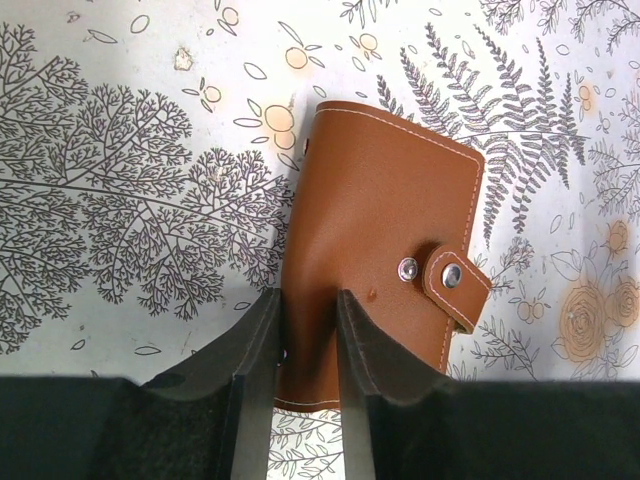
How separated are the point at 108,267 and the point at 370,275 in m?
0.086

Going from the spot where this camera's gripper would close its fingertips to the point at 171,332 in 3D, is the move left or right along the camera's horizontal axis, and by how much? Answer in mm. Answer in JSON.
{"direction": "left", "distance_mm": 44}

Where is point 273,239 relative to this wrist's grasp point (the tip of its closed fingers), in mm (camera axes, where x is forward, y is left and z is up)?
(4, 13, 20)

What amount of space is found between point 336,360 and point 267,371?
0.034m

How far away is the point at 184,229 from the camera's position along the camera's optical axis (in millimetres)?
139

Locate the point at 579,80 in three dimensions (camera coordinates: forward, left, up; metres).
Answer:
(0.234, -0.141, 0.087)

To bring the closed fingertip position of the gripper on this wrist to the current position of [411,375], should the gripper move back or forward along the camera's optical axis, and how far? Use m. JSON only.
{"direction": "back", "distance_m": 0.072}

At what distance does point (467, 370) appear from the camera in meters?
0.194

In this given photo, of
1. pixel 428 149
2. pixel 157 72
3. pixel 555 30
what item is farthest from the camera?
pixel 555 30

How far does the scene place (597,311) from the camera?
0.238 metres

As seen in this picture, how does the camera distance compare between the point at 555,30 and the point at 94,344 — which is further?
the point at 555,30

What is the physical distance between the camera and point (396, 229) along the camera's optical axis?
0.159 metres

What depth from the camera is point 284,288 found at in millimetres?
143

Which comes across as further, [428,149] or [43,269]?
[428,149]

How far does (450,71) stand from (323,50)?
0.208 feet

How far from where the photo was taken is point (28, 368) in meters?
0.119

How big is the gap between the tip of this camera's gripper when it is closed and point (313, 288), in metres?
0.008

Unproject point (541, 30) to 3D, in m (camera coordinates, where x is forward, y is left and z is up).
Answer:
(0.220, -0.113, 0.107)

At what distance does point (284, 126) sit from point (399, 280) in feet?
0.231

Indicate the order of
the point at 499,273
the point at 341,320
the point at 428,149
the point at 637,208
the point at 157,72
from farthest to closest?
1. the point at 637,208
2. the point at 499,273
3. the point at 428,149
4. the point at 157,72
5. the point at 341,320

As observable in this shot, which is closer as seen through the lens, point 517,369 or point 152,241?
point 152,241

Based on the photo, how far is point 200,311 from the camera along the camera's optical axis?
141mm

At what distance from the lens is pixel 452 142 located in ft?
0.557

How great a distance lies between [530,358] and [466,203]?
95 mm

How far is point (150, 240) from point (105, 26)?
6.6cm

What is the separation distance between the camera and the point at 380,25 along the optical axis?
17.5 cm

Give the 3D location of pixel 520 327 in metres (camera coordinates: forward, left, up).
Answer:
(0.210, -0.098, -0.043)
